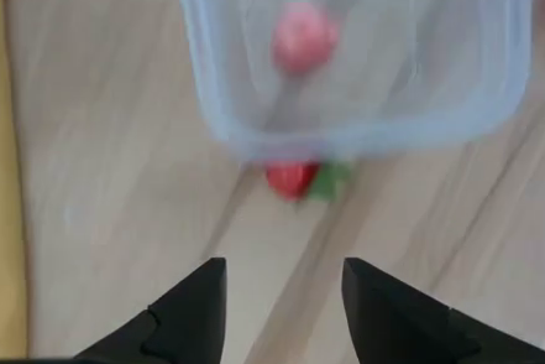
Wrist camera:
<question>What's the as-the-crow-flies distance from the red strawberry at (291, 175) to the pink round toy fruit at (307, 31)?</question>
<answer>About 3 inches</answer>
